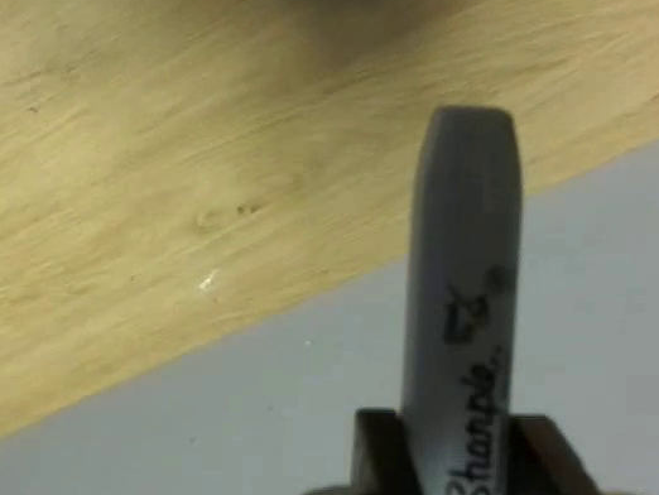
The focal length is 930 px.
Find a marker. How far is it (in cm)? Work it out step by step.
Location: (460, 298)
Edges: (405, 364), (512, 367)
Apparent size = √((512 − 405)² + (367 − 364)²) = 107 px
Physical size ≈ 1.8 cm
Depth = focal length × physical size ÷ apparent size = 930 × 1.8 ÷ 107 = 15.6 cm
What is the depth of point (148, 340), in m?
0.53
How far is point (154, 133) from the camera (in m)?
0.40
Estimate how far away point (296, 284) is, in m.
0.51
